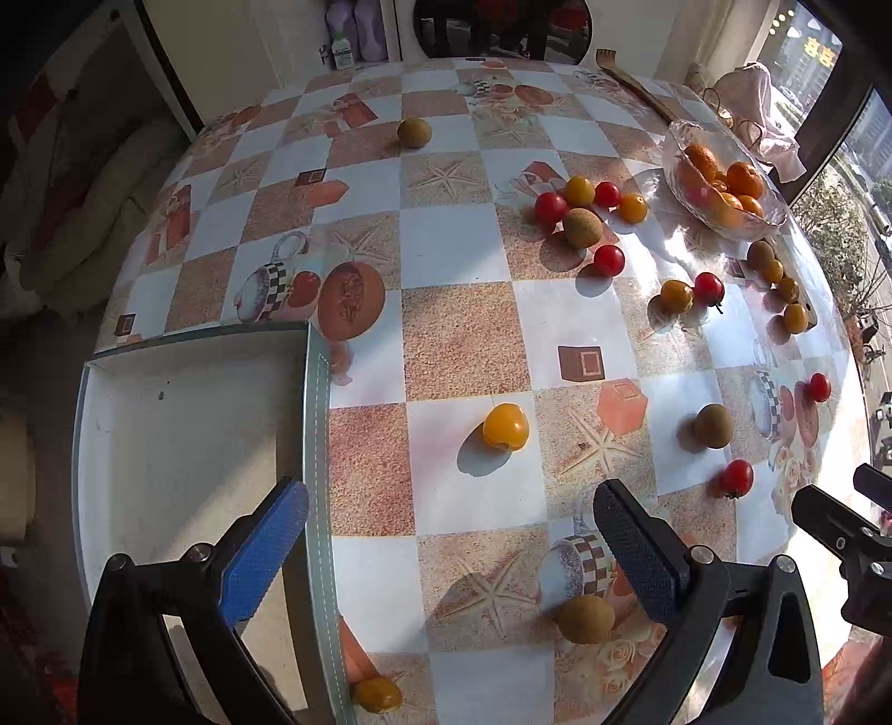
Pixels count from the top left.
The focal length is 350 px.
To drag a selection box from the center of the brown round fruit at [586, 618] to the center of the yellow cherry tomato at [506, 429] in top-origin pixel coordinates, would the y displacement be negative or positive?
(A) negative
(B) positive
Answer: (A) negative
With scissors working down from the picture's top, which of the small red tomato at [552, 204] or the brown round fruit at [586, 618] do they reach first?
(A) the small red tomato
(B) the brown round fruit
Answer: (A) the small red tomato
Suppose we store range-from-camera for the small red tomato at [552, 204] and the brown round fruit at [586, 618]. Which gets the maximum of the two ranges, the small red tomato at [552, 204] or the brown round fruit at [586, 618]?
(A) the small red tomato
(B) the brown round fruit
Answer: (A) the small red tomato
